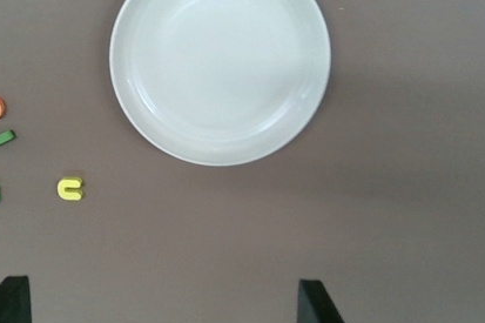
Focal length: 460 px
left or right from the gripper to the green bar at (5,136): left
the green bar at (5,136) along-axis distance ahead of gripper: 0.298 metres
